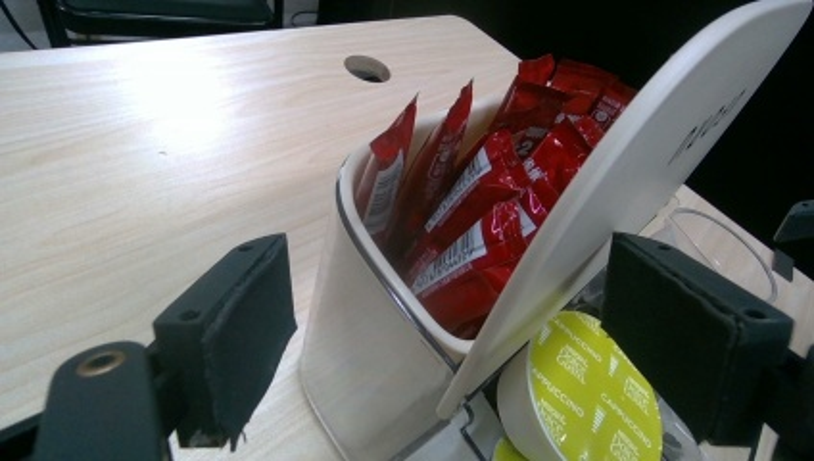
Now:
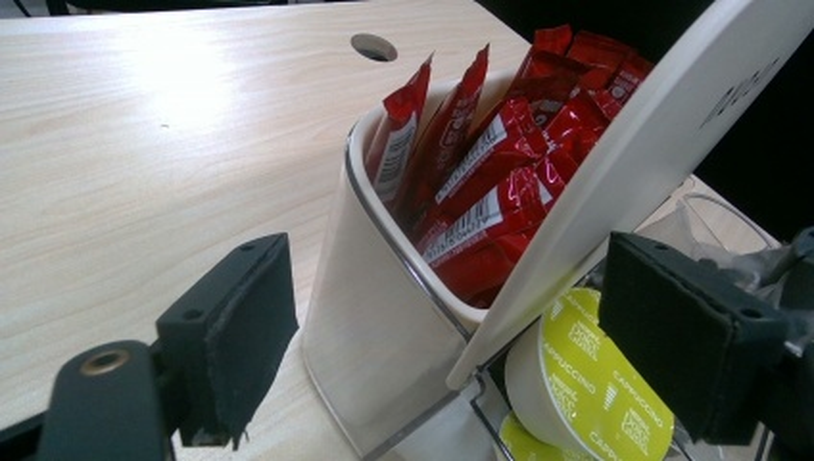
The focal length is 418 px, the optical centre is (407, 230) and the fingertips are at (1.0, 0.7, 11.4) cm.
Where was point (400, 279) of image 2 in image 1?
[388, 309]
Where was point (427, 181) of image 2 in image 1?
[417, 210]
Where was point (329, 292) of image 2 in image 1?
[324, 316]
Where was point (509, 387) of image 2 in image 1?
[501, 410]
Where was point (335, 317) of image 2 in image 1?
[330, 342]
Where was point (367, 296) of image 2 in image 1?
[359, 324]
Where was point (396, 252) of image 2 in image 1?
[384, 285]
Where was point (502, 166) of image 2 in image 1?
[486, 198]
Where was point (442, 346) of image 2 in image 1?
[431, 376]
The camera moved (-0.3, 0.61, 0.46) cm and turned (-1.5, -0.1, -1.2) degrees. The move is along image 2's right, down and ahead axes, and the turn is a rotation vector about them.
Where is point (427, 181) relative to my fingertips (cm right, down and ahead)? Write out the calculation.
Same point in image 1: (417, 210)
Lens distortion: small
With the camera's turn undone = (417, 210) rotated by (1.5, 0.1, 1.2) degrees = (418, 199)
Shift in y = 199 − 181 = 18 px
Pixels from centre = 199 − 230 = -31 px
Depth = (focal length × move down − pixels from centre × move ahead) ÷ shift = (418 × 0.61 − (-31) × 0.46) ÷ 18 = (254.98 − (-14.26)) ÷ 18 = 269.24 ÷ 18 = 15.0 cm
Right of the camera = (x − centre x) × depth ÷ focal length = (427 − 407) × 15.0 ÷ 418 = 0.7 cm
Down from the camera = (y − centre y) × depth ÷ focal length = (181 − 230) × 15.0 ÷ 418 = -1.8 cm
From the fingertips = (right, down, depth) − fingertips = (0.7, -1.8, 15.0) − (1.0, 0.7, 11.4) = (-0.3, -2.5, 3.6) cm
If I closed now, would that point be between the fingertips? no
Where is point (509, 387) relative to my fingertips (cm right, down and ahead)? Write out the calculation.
Same point in image 1: (501, 410)
Lens distortion: small
With the camera's turn undone = (501, 410) rotated by (1.5, 0.1, 1.2) degrees = (497, 399)
Shift in x = 497 − 509 = -12 px
Pixels from centre = 497 − 407 = 90 px
Depth = (focal length × move right − pixels from centre × move ahead) ÷ shift = (418 × (-0.3) − 90 × 0.46) ÷ (-12) = (-125.4 − 41.4) ÷ (-12) = -166.8 ÷ (-12) = 13.9 cm
Right of the camera = (x − centre x) × depth ÷ focal length = (509 − 407) × 13.9 ÷ 418 = 3.4 cm
Down from the camera = (y − centre y) × depth ÷ focal length = (387 − 230) × 13.9 ÷ 418 = 5.2 cm
From the fingertips = (right, down, depth) − fingertips = (3.4, 5.2, 13.9) − (1.0, 0.7, 11.4) = (2.4, 4.5, 2.5) cm
If I closed now, would that point be between the fingertips? no
